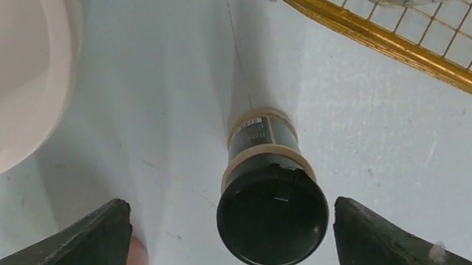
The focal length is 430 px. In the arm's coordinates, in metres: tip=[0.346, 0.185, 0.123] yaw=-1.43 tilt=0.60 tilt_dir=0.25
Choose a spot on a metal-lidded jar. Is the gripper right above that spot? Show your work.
Metal-lidded jar: at (272, 206)
Spot straight below the gripper: (233, 202)
Offset right in the picture ≈ 0.014 m
Offset up in the picture ≈ -0.001 m
Picture right, in the arm's axes = (cos(yaw), sin(yaw)) = (cos(-1.43), sin(-1.43)) = (0.140, -0.990)
Picture up, in the arm's axes = (-sin(yaw), cos(yaw)) = (0.990, 0.140)
Move = offset right × picture right + offset up × picture up = 0.014 × (0.140, -0.990) + (-0.001) × (0.990, 0.140) = (0.001, -0.014) m
Goal = tip + move = (0.346, 0.185) + (0.001, -0.014) = (0.347, 0.171) m
Distance to move = √(0.001² + (-0.014)²) = 0.014 m
Lined up (within 0.02 m)? 0.014 < 0.02, so yes
